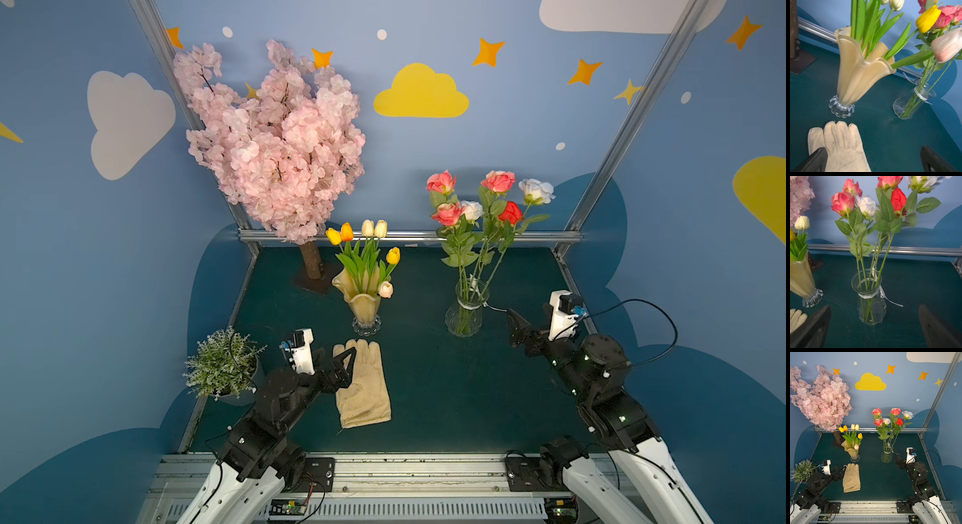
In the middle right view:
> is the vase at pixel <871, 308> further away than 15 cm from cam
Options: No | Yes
Yes
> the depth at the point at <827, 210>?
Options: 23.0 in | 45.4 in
23.0 in
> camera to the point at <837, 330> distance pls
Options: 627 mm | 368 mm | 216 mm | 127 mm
368 mm
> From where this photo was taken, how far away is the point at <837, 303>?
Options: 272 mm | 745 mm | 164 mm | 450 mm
450 mm
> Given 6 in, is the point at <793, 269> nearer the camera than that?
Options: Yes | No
No
